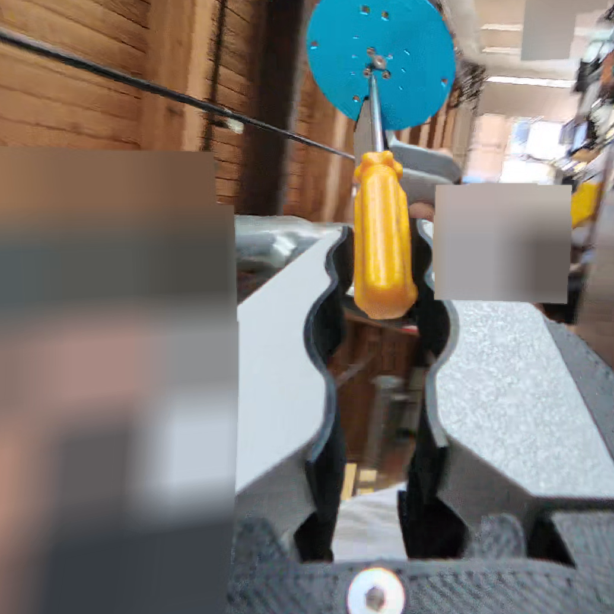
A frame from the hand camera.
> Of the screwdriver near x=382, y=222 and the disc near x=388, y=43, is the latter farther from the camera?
Yes.
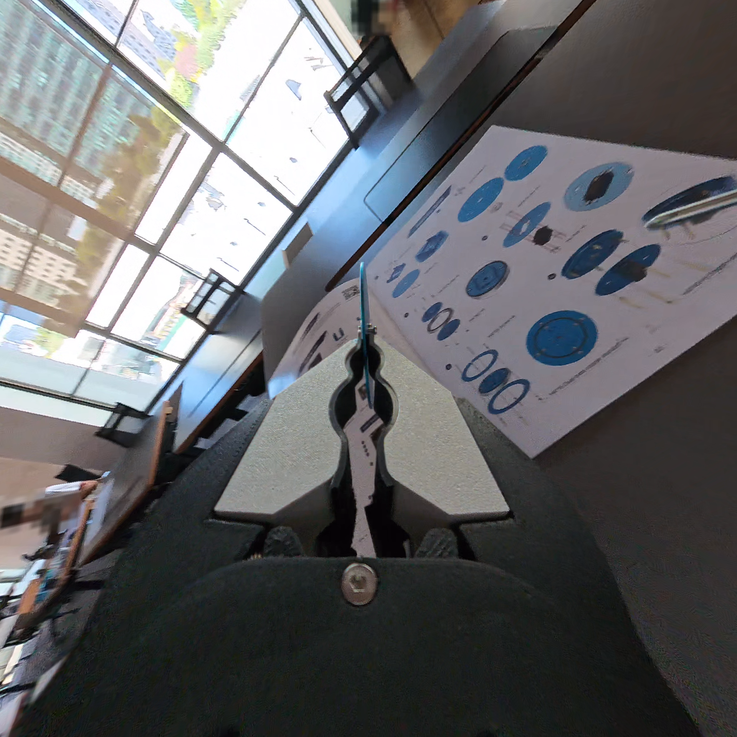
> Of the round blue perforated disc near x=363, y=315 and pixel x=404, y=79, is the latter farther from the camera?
Yes.
